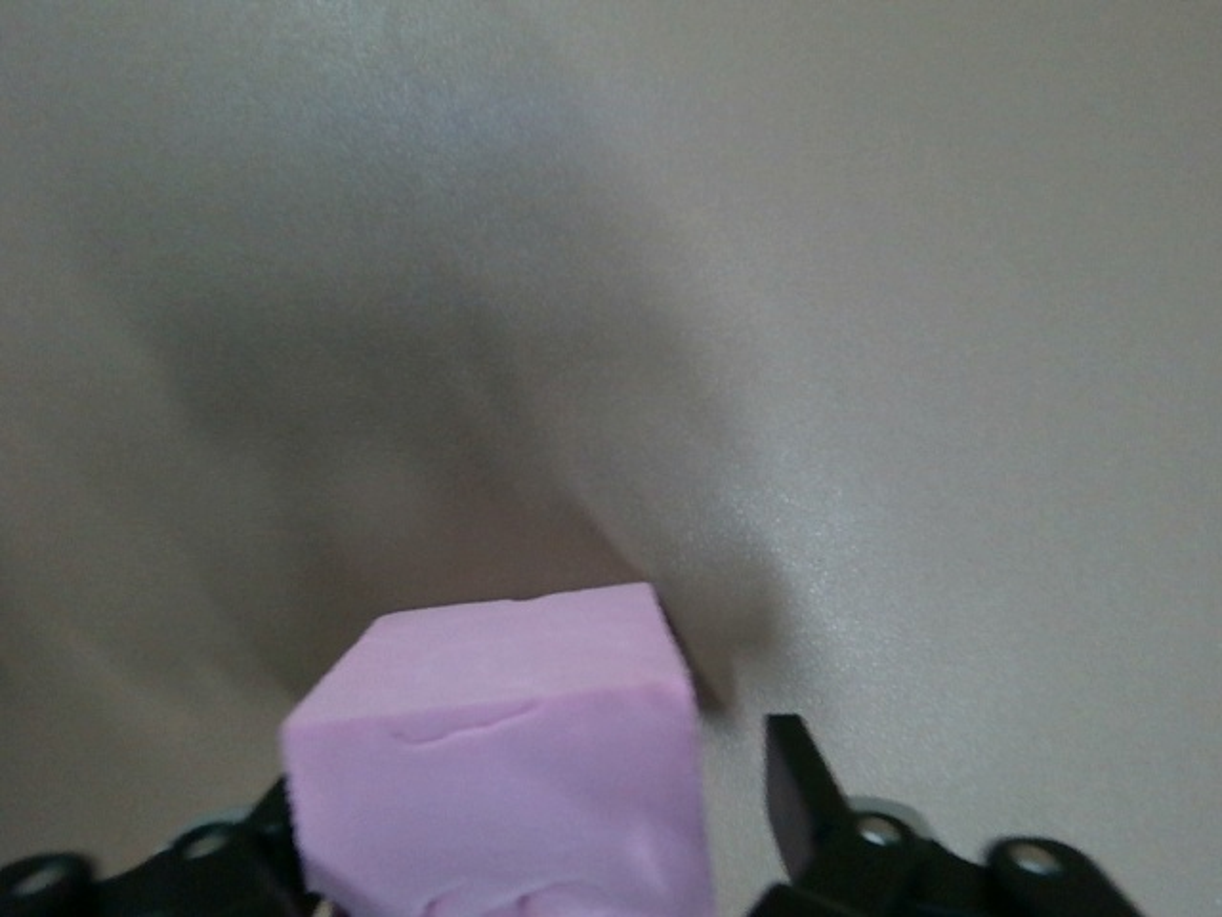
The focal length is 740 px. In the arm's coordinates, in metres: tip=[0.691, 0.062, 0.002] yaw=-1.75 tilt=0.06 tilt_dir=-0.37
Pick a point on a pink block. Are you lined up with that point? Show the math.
Pink block: at (508, 765)
Going straight down, the gripper lands at: (566, 730)
Gap right in the image ≈ -0.005 m
Gap up in the image ≈ 0.020 m, after correcting for the viewing angle (in raw pixels, the point is below the landing spot)
Image right, in the arm's axes = (cos(yaw), sin(yaw)) = (cos(-1.75), sin(-1.75)) = (-0.178, -0.984)
Image up, in the arm's axes = (-sin(yaw), cos(yaw)) = (0.984, -0.178)
Move = gap right * image right + gap up * image up = -0.005 * (-0.178, -0.984) + 0.020 * (0.984, -0.178) = (0.021, 0.001) m
New position = tip + move = (0.691, 0.062) + (0.021, 0.001) = (0.712, 0.063) m
Distance to move = sqrt(0.021^2 + 0.001^2) = 0.021 m
Lined up (within 0.02 m)? 0.021 >= 0.02, so no
